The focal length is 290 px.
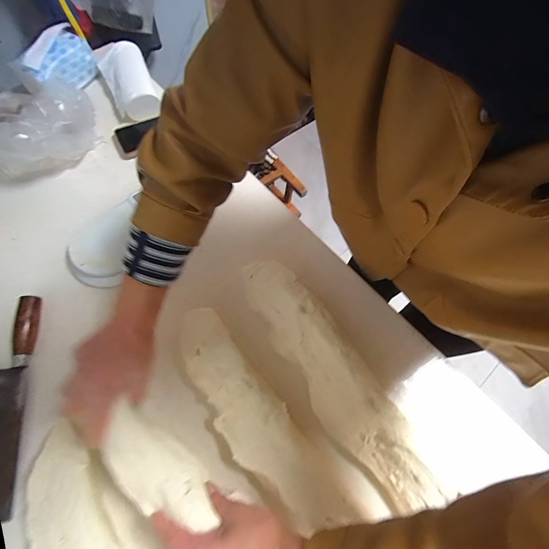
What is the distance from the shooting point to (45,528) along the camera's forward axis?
0.34 m

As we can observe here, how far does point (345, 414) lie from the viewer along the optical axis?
1.317 feet

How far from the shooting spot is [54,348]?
0.45m

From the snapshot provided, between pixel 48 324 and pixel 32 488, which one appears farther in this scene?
pixel 48 324

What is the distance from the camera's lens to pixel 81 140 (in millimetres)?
551

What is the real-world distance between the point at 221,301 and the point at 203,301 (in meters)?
0.03

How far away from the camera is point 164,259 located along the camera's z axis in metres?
0.33

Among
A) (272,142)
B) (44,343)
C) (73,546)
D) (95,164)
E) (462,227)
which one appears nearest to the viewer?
(462,227)

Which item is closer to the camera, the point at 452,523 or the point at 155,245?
the point at 452,523

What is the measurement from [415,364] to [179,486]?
14.34 inches

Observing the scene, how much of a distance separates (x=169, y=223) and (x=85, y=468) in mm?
328

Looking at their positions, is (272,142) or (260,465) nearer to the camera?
(272,142)

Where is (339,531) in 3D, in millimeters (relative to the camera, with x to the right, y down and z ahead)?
(59, 232, 264)

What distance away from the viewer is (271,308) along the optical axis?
44.3 cm

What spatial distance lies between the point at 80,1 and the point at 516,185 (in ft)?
2.99

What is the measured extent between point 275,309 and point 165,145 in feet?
0.85

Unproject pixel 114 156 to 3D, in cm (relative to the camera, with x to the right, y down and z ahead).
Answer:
(-33.4, -24.6, 61.2)

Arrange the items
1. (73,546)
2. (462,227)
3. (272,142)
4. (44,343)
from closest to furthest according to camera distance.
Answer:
(462,227), (272,142), (73,546), (44,343)

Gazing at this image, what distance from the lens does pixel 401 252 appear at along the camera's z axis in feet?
0.93

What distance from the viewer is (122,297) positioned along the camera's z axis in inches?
13.56

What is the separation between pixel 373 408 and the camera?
0.39 m

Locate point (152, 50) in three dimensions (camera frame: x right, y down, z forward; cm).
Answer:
(-35.8, -65.7, 86.2)

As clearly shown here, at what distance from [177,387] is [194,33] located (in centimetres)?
120.2
